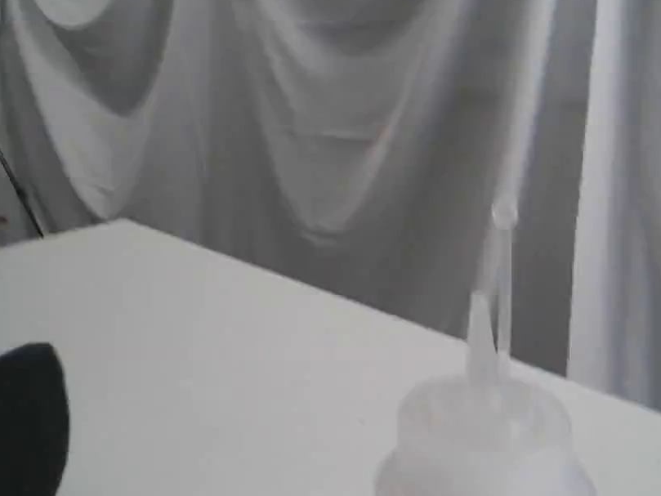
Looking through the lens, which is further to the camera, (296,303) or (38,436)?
(296,303)

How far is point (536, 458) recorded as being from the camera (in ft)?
0.688

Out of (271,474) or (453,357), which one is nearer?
(271,474)

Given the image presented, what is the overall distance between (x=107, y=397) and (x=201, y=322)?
0.165m

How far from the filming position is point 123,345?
69.2 cm

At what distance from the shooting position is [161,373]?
2.090 ft

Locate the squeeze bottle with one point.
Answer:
(490, 450)

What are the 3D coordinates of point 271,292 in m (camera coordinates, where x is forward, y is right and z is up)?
(0.839, -0.067, -0.050)

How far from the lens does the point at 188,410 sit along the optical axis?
581 mm

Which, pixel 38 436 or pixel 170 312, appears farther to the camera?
pixel 170 312

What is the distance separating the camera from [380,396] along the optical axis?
611 mm

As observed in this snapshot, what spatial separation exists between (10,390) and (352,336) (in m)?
0.640

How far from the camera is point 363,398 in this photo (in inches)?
23.91

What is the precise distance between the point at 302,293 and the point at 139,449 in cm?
33.9

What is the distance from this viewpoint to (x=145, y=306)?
30.98 inches

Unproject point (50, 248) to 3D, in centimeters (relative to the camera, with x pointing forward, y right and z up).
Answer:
(95.8, -35.7, -0.1)

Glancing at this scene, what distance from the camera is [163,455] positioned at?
52.1 centimetres

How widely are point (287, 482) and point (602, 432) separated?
25.1 centimetres
